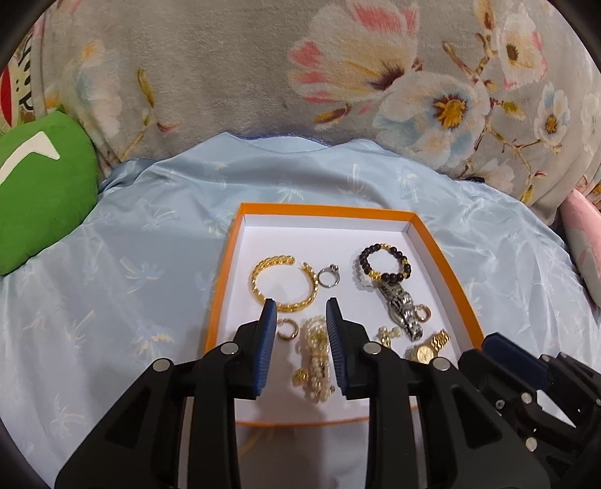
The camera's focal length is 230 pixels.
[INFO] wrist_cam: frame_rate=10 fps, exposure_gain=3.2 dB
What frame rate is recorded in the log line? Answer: The recorded frame rate is 10 fps.
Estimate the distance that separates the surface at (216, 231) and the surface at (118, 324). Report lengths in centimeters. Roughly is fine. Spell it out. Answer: Fourteen centimetres.
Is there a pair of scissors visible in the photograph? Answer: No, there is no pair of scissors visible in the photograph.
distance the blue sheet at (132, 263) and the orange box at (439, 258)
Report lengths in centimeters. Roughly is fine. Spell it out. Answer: Thirty-one centimetres.
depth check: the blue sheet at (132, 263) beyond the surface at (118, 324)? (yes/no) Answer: Yes.
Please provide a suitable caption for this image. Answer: A gripper is poised before an assortment of jewellery.
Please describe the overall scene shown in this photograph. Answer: A shallow white tray with an orange rim rests on light blue patterned fabric and holds several pieces of jewellery. Dark gripper fingers extend into view from the bottom, while floral fabric and a green cushion-like object are visible behind and to the side.
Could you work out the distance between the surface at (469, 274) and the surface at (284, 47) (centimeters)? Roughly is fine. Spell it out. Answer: Thirty-seven centimetres.
